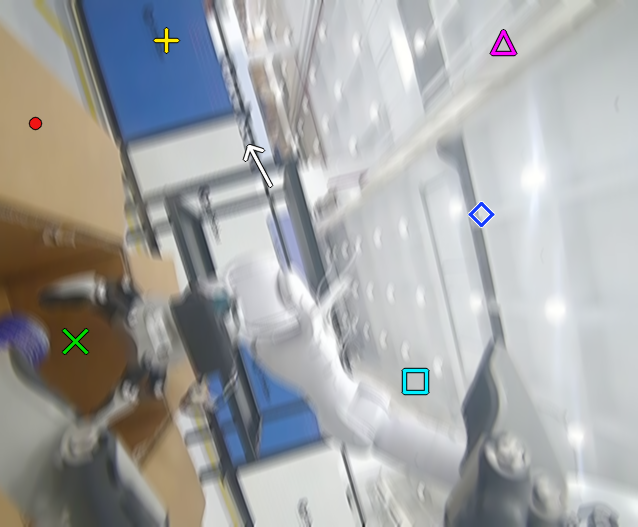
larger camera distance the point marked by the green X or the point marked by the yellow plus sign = The point marked by the yellow plus sign.
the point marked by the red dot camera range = 0.29 metres.
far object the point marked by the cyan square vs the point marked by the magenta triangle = The point marked by the cyan square.
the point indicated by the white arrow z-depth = 3.22 metres.
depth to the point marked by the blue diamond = 5.06 metres.
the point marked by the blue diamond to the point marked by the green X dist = 5.25 metres.
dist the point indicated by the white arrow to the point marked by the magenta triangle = 2.60 metres.
